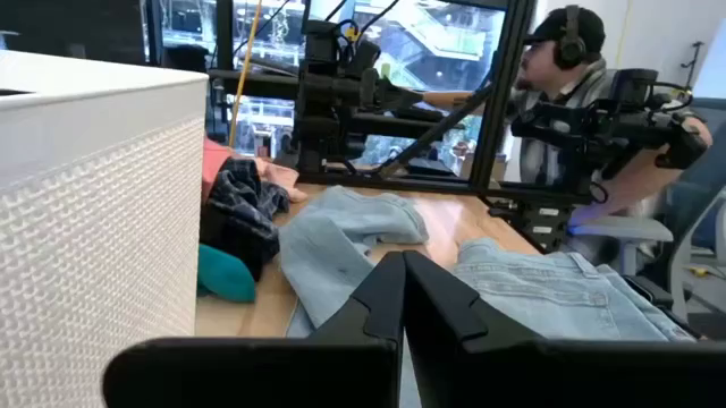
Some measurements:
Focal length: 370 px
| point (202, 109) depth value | 0.261 m |
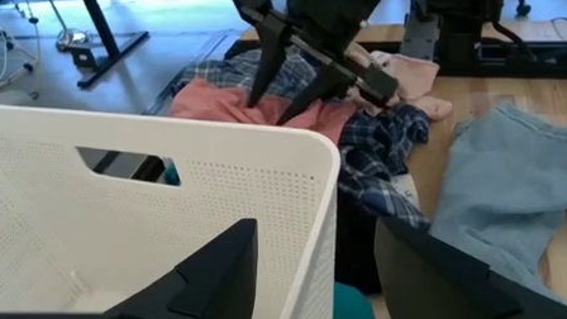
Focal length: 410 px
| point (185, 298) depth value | 0.064 m |
